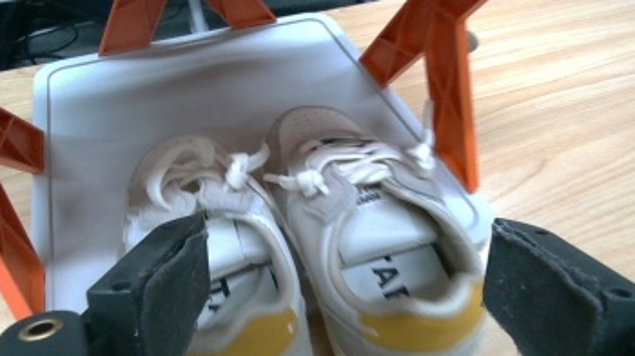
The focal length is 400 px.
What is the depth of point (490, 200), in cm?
24.1
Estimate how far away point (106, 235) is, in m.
0.21
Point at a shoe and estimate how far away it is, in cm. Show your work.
Position in the image: (387, 253)
Opposite edges: (309, 276), (452, 219)
Size in pixels = sqrt((452 - 309)**2 + (276 - 219)**2) = 154 px
Physical size ~ 5.8 cm
Distance from the camera = focal length * physical size / size in pixels = 400 * 5.8 / 154 = 15.1 cm
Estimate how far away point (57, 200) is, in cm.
22.6
